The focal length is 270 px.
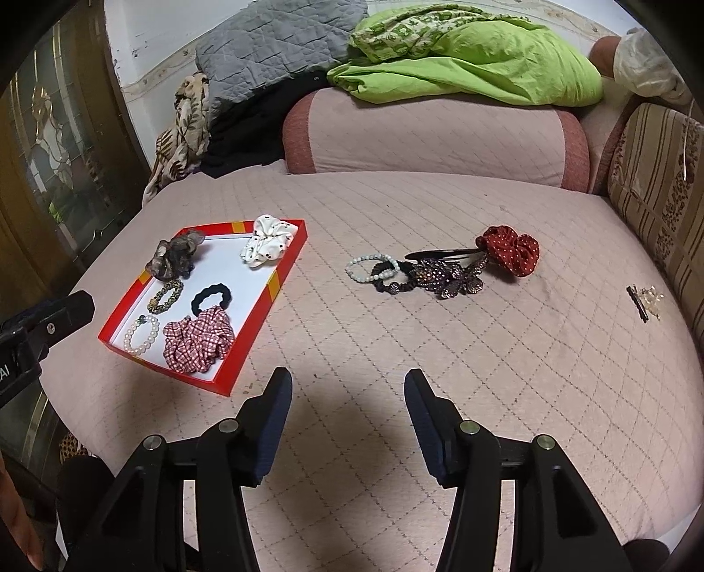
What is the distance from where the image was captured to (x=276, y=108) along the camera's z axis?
0.57 meters

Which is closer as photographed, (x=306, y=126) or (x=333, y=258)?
(x=333, y=258)

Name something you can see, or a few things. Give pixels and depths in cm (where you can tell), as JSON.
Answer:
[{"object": "red dotted scrunchie", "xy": [511, 248], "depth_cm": 27.3}, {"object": "pink quilted bed", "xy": [396, 352], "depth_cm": 25.2}, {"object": "black hair slide", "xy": [440, 254], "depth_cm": 28.1}, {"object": "small clear clip", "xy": [647, 301]}, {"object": "pale bead bracelet", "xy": [370, 265]}, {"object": "brown jewelled butterfly clip", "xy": [453, 274], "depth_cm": 27.3}]

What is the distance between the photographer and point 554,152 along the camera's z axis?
41.6cm

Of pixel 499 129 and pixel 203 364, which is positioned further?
pixel 499 129

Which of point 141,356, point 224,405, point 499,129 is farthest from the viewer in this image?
point 499,129

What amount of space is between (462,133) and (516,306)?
436 mm

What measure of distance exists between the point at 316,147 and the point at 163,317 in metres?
0.51

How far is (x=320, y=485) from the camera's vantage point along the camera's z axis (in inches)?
6.85

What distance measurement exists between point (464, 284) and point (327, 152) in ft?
1.62

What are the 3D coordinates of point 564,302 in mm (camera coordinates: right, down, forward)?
(262, -2, 250)

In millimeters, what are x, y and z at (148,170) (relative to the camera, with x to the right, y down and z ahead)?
(-967, -650, 930)

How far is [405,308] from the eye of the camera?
0.946ft

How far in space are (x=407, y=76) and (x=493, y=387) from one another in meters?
0.61

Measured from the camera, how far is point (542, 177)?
0.46 metres

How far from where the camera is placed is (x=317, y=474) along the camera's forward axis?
180mm

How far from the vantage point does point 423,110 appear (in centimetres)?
47.2

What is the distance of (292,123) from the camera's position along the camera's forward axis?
57.4 centimetres
